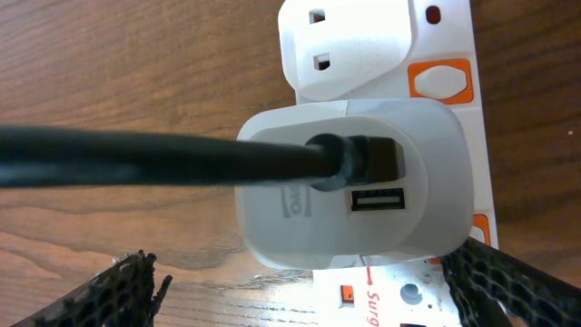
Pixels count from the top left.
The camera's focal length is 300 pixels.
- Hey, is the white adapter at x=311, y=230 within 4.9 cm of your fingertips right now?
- Yes
